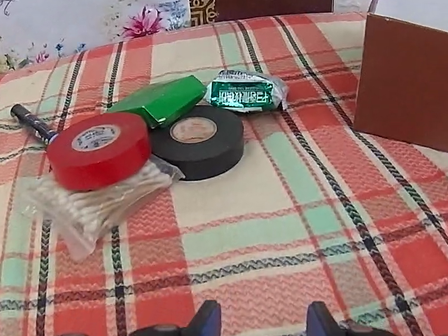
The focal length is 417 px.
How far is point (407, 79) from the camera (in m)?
0.28
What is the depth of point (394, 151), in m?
0.32
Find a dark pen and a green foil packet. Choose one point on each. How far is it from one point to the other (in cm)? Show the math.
Dark pen: at (32, 121), depth: about 32.5 cm
Green foil packet: at (246, 92), depth: about 32.9 cm
Offset in the image plane: about 19.3 cm
Depth offset = 32.9 - 32.5 = 0.4 cm
Total distance = sqrt(offset in the image plane^2 + depth offset^2) = sqrt(19.3^2 + 0.4^2) = 19.3 cm
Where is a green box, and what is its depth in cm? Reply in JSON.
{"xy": [156, 103], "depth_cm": 29.5}
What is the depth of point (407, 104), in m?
0.30
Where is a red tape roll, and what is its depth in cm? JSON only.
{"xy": [99, 153], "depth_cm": 24.6}
